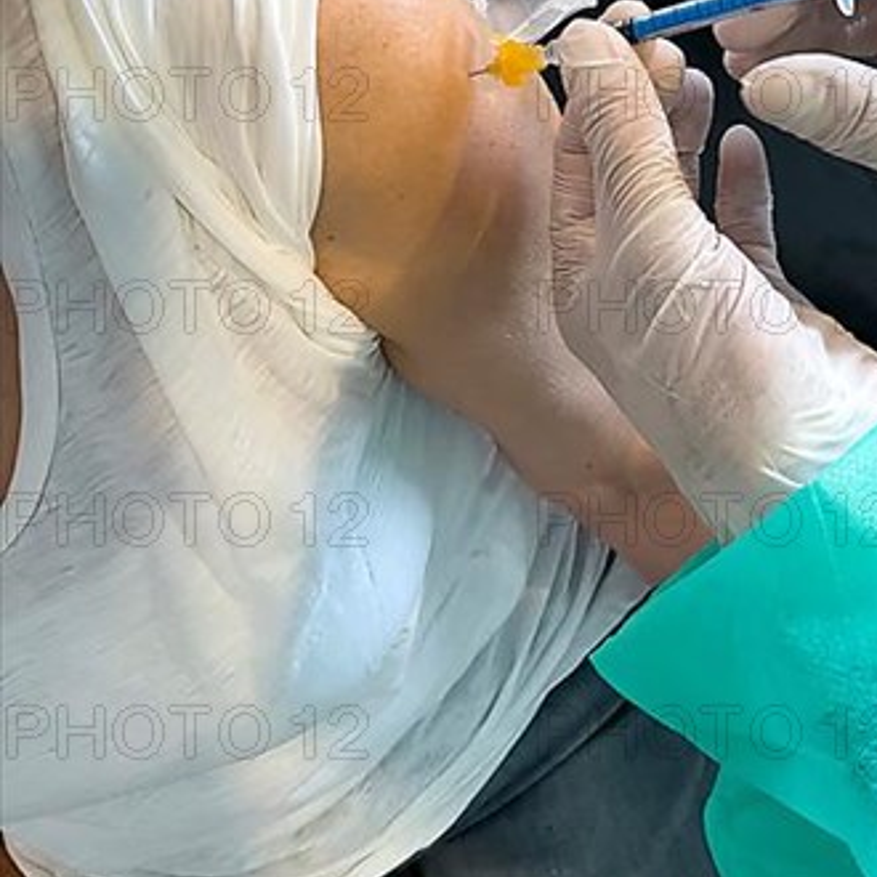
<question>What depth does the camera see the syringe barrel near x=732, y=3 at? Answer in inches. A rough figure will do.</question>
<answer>30 in</answer>
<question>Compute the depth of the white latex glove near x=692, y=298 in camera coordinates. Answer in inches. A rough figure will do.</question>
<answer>30 in</answer>
